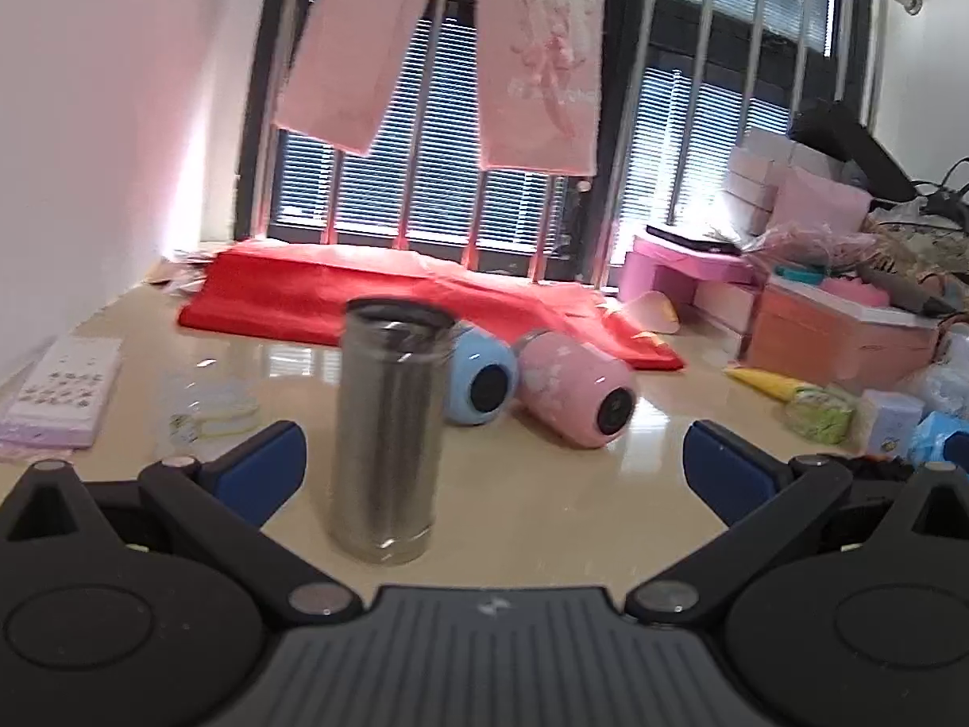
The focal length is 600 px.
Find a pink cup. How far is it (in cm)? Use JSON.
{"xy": [578, 397], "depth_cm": 49.4}
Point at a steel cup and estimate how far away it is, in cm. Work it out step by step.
Location: (387, 431)
Edge pixels: (335, 425), (442, 437)
Size in the image = √((442 − 335)² + (437 − 425)²) = 108 px
Real size ≈ 5.9 cm
Depth = focal length × real size ÷ size in the image = 600 × 5.9 ÷ 108 = 32.8 cm
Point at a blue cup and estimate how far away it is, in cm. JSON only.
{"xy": [479, 384], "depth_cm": 50.7}
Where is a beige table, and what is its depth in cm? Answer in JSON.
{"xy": [563, 512], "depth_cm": 40.6}
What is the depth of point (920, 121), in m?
1.139
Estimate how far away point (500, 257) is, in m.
1.172
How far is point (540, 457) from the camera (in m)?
0.484
